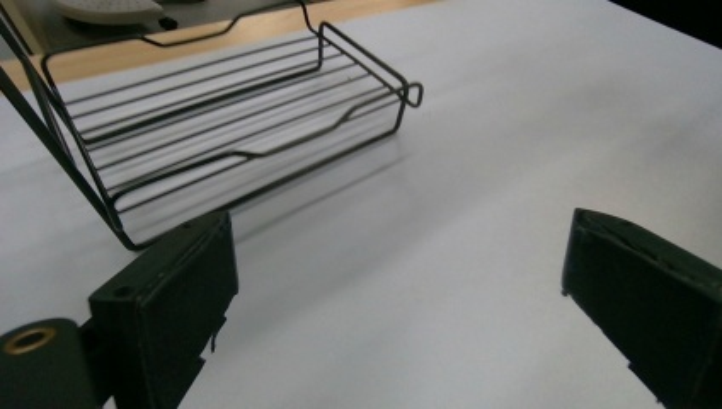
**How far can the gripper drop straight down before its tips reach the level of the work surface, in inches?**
3.7 inches

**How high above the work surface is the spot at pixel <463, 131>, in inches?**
0.0 inches

